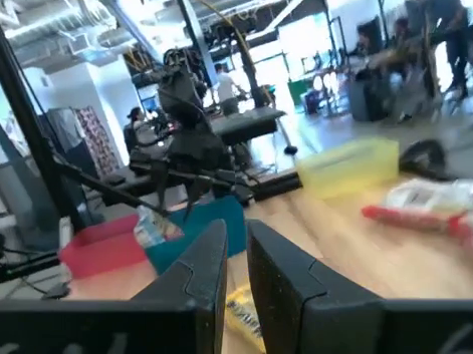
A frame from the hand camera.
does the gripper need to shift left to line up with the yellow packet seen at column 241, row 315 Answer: no
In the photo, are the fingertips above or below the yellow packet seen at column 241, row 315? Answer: above
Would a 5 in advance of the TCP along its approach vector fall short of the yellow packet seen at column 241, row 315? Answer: yes
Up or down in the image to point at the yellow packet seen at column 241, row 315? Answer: down
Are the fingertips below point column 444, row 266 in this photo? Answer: no
